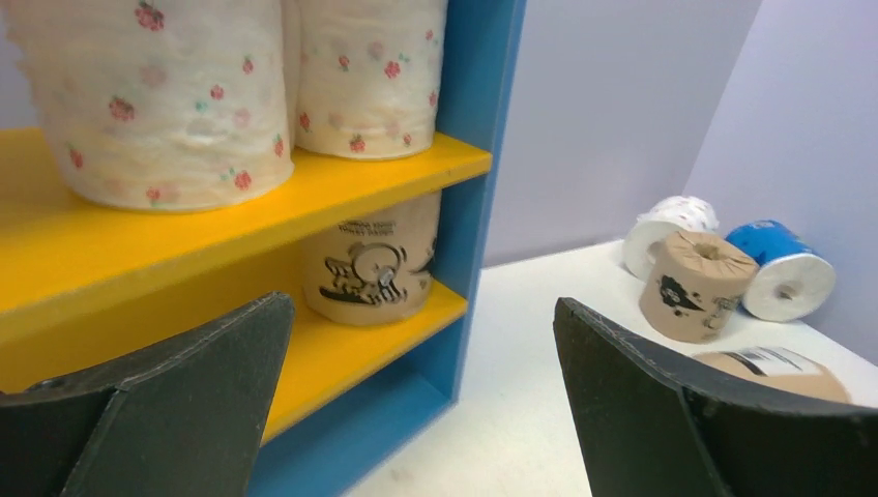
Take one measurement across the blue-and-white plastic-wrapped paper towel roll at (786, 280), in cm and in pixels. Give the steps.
Physical size ≈ 14.3 cm
Opposite edges: (771, 219), (796, 318)
Size in the image = √((796 - 771)² + (318 - 219)²) = 102 px
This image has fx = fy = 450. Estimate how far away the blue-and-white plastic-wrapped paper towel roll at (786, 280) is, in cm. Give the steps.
Depth = focal length × physical size / size in the image = 450 × 14.3 / 102 = 63.1 cm
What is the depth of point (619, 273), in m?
0.70
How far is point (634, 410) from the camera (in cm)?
8.9
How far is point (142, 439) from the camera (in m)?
0.07
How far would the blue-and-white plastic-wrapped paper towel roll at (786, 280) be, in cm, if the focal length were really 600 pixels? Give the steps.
Depth = focal length × physical size / size in the image = 600 × 14.3 / 102 = 84.1 cm
